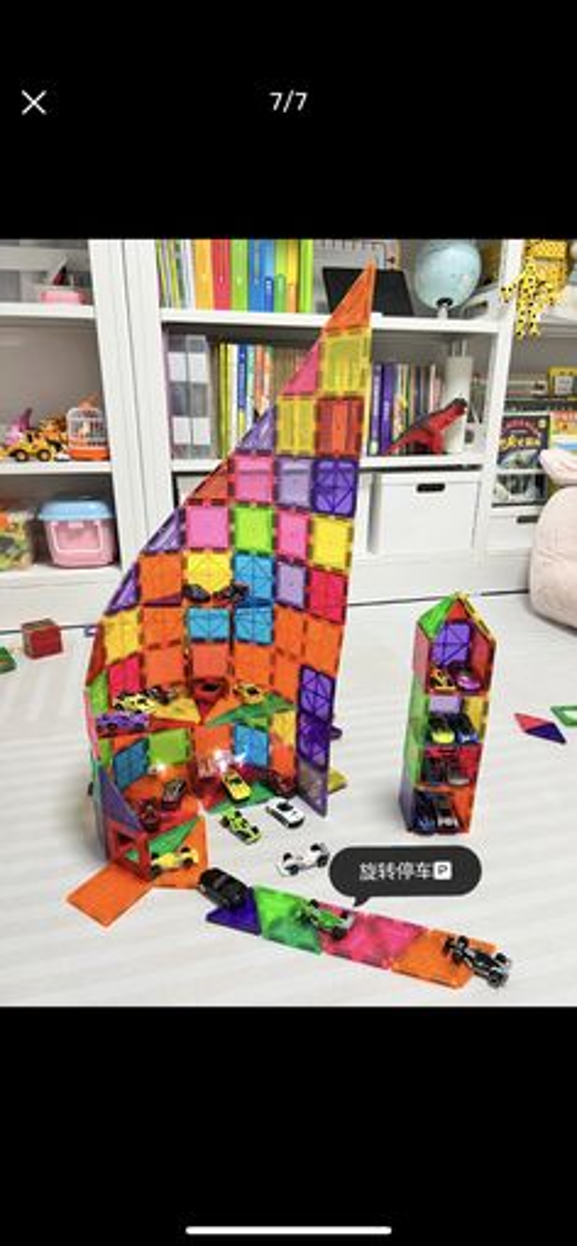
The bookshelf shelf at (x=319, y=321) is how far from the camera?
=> Maybe 78.7 in.
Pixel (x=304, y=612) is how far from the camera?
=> Maybe 51.4 in.
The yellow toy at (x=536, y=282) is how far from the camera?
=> Maybe 81.7 in.
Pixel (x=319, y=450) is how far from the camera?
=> Maybe 47.7 in.
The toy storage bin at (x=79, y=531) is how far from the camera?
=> Maybe 83.2 in.
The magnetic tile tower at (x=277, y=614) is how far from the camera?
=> Maybe 53.0 in.
